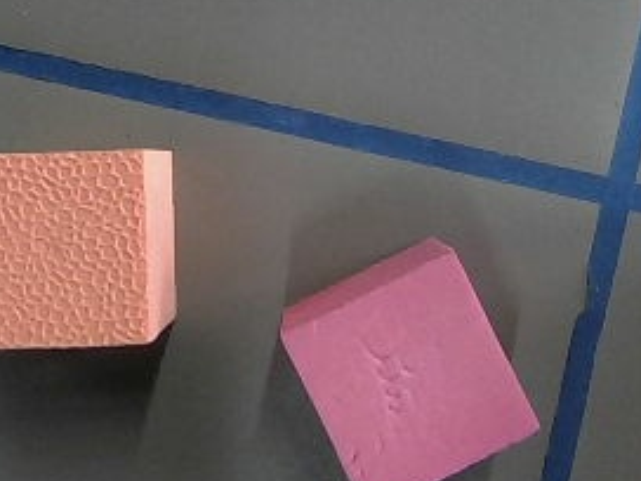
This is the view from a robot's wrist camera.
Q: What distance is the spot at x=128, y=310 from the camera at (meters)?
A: Approximately 0.335 m.
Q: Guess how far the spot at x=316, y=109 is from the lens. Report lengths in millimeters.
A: I'd say 391 mm.
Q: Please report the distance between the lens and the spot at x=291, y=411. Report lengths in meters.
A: 0.400 m from the camera.
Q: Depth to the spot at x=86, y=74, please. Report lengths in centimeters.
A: I'd estimate 38.9 cm.
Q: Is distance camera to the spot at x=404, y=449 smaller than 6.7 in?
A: No
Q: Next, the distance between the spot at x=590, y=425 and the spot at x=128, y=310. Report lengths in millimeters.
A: Roughly 174 mm.
